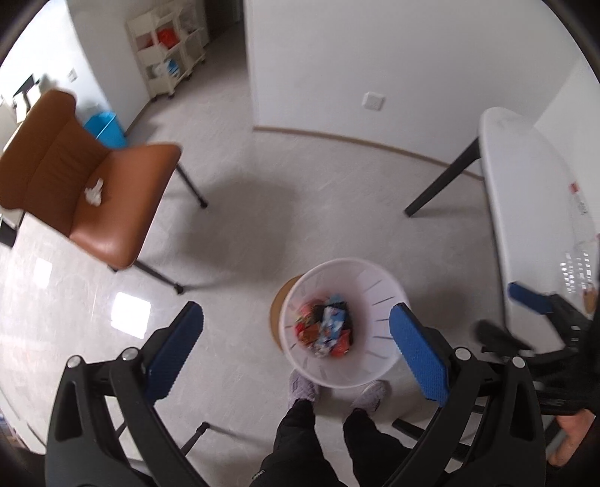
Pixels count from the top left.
**Question:** Range to the brown chair seen at (113, 210), in inches?
**Answer:** 21.6 in

**Question:** How much distance separates the camera from the white plastic bin seen at (379, 296), in inches?
**Answer:** 19.6 in

**Question:** How far off is pixel (202, 73) from whoever took this picture, in inches?
**Answer:** 62.3 in

**Question:** How far off is pixel (261, 363) from whoever took this picture, in inches?
**Answer:** 33.0 in

**Question:** Kindly provide the distance between the brown chair seen at (113, 210) and pixel (157, 110). I need it in inches.
**Answer:** 54.6 in

**Question:** Estimate depth: pixel (381, 109). I need it in inches.
**Answer:** 40.2 in

**Question:** Order pixel (157, 110) and pixel (448, 196) by distance to the camera: which is closest?
**Answer:** Pixel (448, 196)

**Question:** How far away does pixel (130, 83) sit from the point where this was shot, in inches?
**Answer:** 42.7 in

